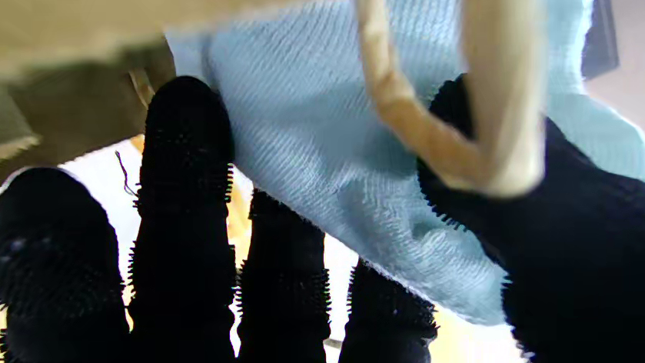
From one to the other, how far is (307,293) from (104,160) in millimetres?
326

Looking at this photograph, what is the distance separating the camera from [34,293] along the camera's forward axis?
0.240 feet

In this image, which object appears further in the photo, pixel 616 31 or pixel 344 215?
pixel 616 31

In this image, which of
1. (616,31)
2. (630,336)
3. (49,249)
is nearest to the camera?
(630,336)

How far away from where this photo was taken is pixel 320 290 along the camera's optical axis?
105 mm

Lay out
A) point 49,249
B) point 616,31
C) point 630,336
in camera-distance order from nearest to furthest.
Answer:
1. point 630,336
2. point 49,249
3. point 616,31

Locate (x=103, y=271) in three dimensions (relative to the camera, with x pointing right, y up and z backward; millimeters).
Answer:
(-45, -18, -81)

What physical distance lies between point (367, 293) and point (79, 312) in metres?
0.06

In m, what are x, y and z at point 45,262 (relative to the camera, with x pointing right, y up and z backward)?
(-0.053, -0.015, -0.074)

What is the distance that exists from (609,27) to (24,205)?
2.560 ft

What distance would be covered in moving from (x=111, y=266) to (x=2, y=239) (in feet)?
0.07

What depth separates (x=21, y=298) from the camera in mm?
73

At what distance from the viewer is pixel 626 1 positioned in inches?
26.33

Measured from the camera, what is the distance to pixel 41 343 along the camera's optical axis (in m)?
0.07

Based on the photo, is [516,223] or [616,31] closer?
[516,223]

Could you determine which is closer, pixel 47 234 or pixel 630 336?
pixel 630 336

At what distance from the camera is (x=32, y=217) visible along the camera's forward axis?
0.07m

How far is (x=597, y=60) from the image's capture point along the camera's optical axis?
66.1 centimetres

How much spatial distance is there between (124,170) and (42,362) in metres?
0.33

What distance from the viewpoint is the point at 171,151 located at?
0.09 meters

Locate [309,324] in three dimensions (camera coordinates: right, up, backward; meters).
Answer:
(-0.003, -0.034, -0.099)

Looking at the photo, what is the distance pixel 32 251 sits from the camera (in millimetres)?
73

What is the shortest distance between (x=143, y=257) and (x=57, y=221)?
1.9 centimetres
